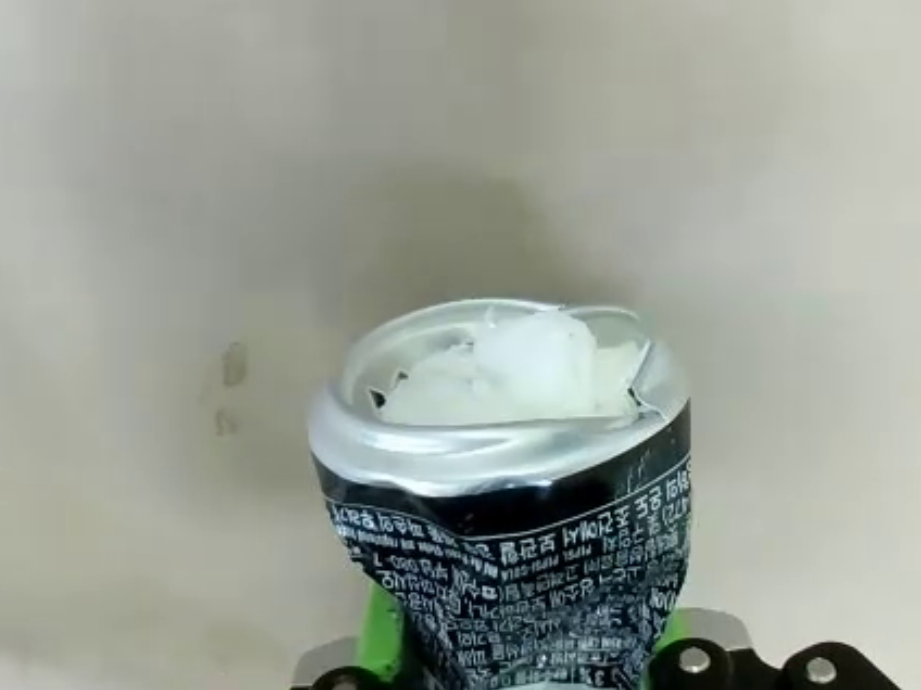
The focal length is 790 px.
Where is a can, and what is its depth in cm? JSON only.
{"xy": [528, 545], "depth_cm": 10.7}
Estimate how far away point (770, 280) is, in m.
0.17
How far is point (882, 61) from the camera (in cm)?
14.6
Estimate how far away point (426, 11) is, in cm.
13.8
